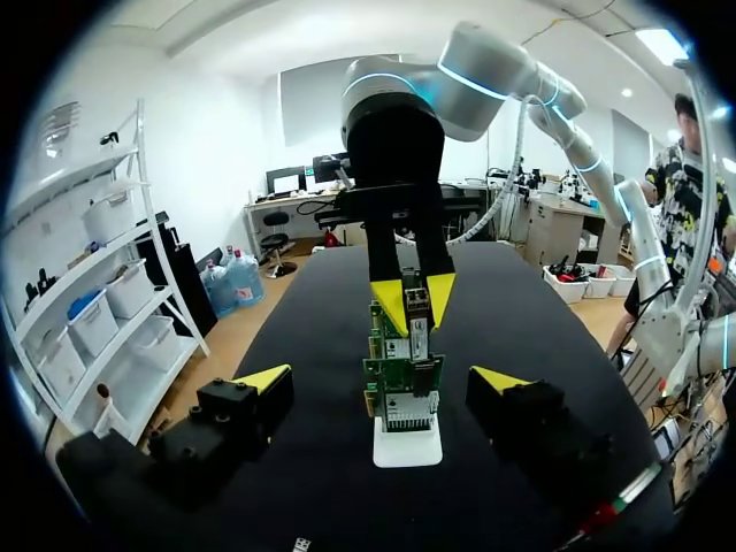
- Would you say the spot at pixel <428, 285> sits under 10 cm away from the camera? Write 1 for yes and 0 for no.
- 0
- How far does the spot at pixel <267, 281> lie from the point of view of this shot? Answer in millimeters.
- 2303 mm
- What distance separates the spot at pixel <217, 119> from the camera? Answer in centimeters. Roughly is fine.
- 173 cm
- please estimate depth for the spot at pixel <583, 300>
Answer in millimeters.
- 1575 mm
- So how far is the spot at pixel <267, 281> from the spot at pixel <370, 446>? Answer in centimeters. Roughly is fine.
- 236 cm
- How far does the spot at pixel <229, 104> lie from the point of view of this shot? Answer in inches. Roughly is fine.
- 72 in
